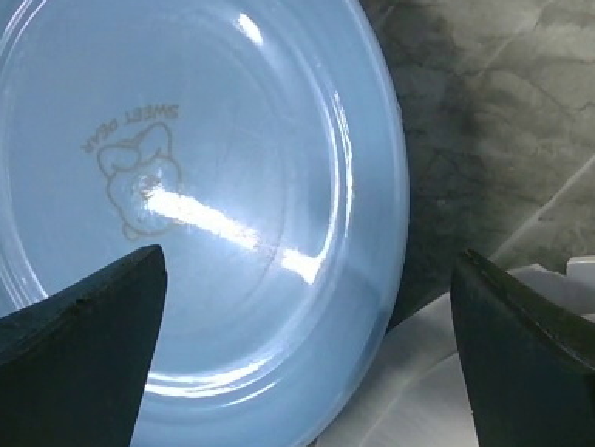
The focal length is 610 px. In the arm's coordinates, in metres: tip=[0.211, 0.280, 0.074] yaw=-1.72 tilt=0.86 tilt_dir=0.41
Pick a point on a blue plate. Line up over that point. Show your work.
Blue plate: pixel (144, 64)
Where the gripper would land: (355, 240)
Offset right in the picture ≈ -0.081 m
Offset up in the picture ≈ 0.049 m
Picture right, in the arm's axes = (cos(yaw), sin(yaw)) = (cos(-1.72), sin(-1.72)) = (-0.149, -0.989)
Picture up, in the arm's axes = (-sin(yaw), cos(yaw)) = (0.989, -0.149)
Move = offset right · picture right + offset up · picture up = -0.081 · (-0.149, -0.989) + 0.049 · (0.989, -0.149) = (0.061, 0.073) m
Target = tip + move = (0.211, 0.280) + (0.061, 0.073) = (0.272, 0.353) m
Length of the move = √(0.061² + 0.073²) = 0.095 m
Lined up before the move (within 0.02 m)? 0.095 ≥ 0.02, so no
